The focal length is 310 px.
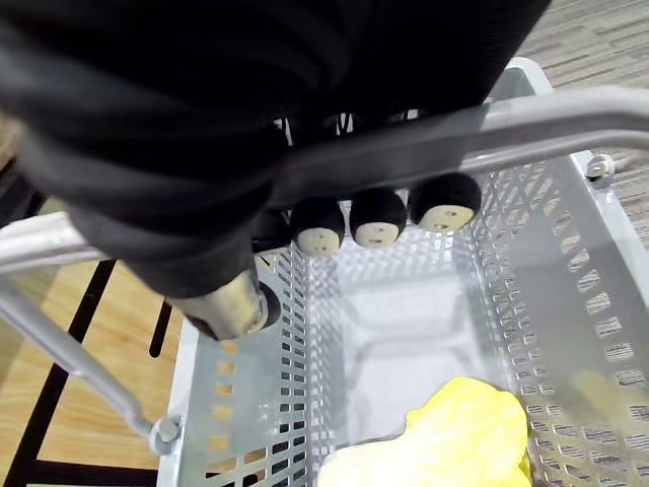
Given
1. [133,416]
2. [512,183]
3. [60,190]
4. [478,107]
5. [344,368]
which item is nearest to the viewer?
[60,190]

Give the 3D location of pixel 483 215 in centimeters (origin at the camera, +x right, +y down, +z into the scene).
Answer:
(16.9, -4.1, 31.0)

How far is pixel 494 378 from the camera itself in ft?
0.974

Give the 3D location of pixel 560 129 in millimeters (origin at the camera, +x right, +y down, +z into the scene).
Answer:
(56, -29, 70)

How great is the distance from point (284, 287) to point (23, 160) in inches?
10.74

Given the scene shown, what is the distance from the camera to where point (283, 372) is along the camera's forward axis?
11.50 inches

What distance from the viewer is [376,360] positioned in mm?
341

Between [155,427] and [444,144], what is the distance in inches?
7.67

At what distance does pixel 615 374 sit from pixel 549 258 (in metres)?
0.079

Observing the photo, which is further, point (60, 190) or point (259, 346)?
point (259, 346)

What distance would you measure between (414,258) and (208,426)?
28.1 cm

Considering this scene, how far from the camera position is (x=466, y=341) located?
0.321 m

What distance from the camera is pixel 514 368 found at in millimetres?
285

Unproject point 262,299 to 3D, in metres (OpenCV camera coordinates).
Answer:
(-0.017, 0.014, 0.098)

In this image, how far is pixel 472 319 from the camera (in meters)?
0.328

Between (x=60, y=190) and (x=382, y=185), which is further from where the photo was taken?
(x=382, y=185)

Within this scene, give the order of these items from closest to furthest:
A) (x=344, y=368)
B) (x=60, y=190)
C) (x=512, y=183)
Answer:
(x=60, y=190) < (x=512, y=183) < (x=344, y=368)

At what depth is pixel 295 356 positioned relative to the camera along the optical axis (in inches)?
12.59

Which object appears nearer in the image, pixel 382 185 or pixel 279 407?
pixel 382 185

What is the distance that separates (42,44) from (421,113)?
69 mm

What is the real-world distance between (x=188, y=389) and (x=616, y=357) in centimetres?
23.6

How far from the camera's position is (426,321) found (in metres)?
0.344

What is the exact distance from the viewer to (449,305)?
1.120ft
